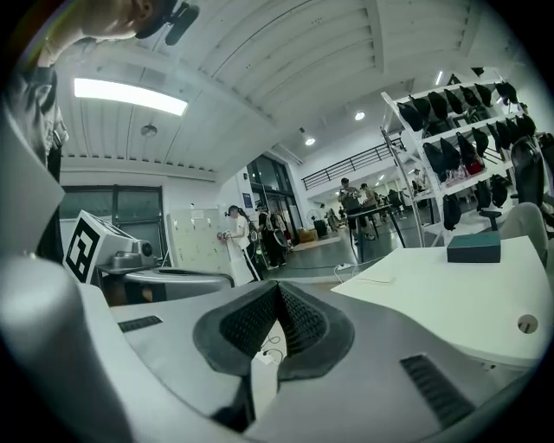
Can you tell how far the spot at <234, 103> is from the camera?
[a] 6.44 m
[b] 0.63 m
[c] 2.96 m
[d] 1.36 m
[d]
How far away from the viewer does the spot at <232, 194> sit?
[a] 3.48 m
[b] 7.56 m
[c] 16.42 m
[a]
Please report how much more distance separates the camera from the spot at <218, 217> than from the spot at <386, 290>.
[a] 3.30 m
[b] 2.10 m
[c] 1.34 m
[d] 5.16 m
[b]
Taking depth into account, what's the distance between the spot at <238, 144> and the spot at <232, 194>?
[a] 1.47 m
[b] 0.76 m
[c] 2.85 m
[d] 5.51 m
[a]
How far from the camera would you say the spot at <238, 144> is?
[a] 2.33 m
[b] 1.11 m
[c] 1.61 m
[a]
